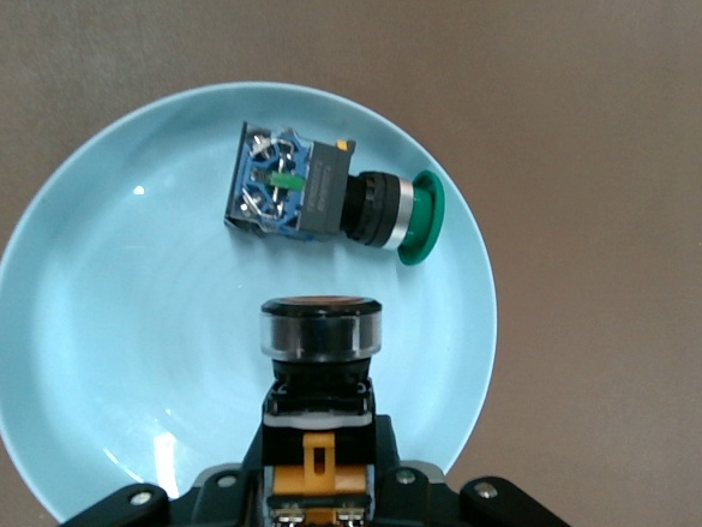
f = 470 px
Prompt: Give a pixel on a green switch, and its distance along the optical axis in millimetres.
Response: column 329, row 199, 164 mm

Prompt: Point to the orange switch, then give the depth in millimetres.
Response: column 321, row 388, 124 mm

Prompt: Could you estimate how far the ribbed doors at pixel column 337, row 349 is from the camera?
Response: I'd need a view that shows the ribbed doors, and this one doesn't.

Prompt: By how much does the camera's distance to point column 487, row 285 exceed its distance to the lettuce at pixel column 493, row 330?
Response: The camera can't see the lettuce from here.

